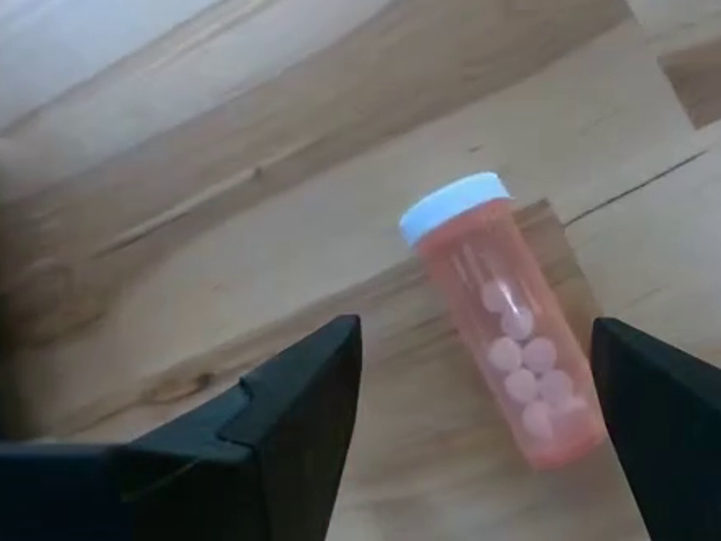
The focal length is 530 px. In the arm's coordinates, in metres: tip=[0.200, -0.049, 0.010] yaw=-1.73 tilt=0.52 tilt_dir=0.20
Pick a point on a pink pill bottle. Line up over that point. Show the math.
Pink pill bottle: at (503, 345)
Spot straight below the gripper: (493, 341)
Gap right in the picture ≈ 0.002 m
Gap up in the picture ≈ -0.002 m
Picture right, in the arm's axes = (cos(yaw), sin(yaw)) = (cos(-1.73), sin(-1.73)) = (-0.159, -0.987)
Picture up, in the arm's axes = (-sin(yaw), cos(yaw)) = (0.987, -0.159)
Move = gap right * picture right + gap up * picture up = 0.002 * (-0.159, -0.987) + (-0.002) * (0.987, -0.159) = (-0.002, -0.002) m
Target = tip + move = (0.200, -0.049) + (-0.002, -0.002) = (0.198, -0.051) m
Distance to move = sqrt((-0.002)^2 + (-0.002)^2) = 0.003 m
Lined up before the move (within 0.02 m)? 0.003 < 0.02, so yes
